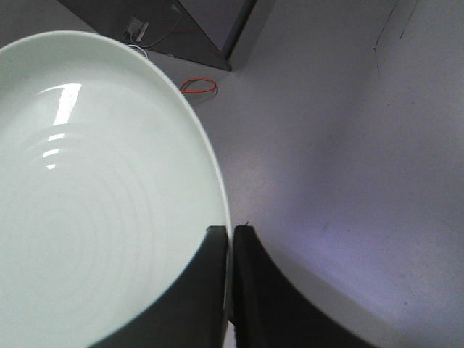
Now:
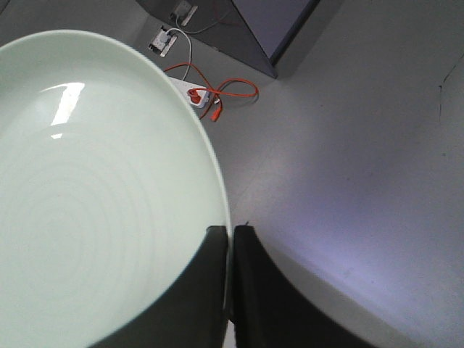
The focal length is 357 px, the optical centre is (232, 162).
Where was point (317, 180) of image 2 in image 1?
[284, 152]
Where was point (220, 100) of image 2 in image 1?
hidden
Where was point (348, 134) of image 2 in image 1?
[303, 106]
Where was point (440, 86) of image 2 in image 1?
[374, 48]
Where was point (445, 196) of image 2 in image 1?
[397, 140]
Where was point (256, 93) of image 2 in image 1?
[215, 88]
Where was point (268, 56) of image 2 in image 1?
[221, 52]
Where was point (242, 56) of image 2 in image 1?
[196, 56]
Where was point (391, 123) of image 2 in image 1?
[339, 88]
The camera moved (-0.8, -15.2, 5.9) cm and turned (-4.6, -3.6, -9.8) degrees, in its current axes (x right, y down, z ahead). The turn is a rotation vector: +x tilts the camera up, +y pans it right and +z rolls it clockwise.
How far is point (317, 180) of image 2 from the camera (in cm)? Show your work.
In image 1: (284, 152)
Lens distortion: small
Corrected for the turn = (284, 152) rotated by (4.6, 3.6, 9.8) degrees = (311, 134)
Shift in y = 134 − 180 = -46 px
Pixels from centre = 134 − 162 = -28 px
Depth = (focal length × move down − pixels from centre × move ahead) ÷ shift = (357 × (-15.2) − (-28) × 5.9) ÷ (-46) = (-5426.4 − (-165.2)) ÷ (-46) = -5261.2 ÷ (-46) = 114.4 cm
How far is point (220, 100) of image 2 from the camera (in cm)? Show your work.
In image 1: hidden, so can't triangulate
Depth ≈ 137.2 cm
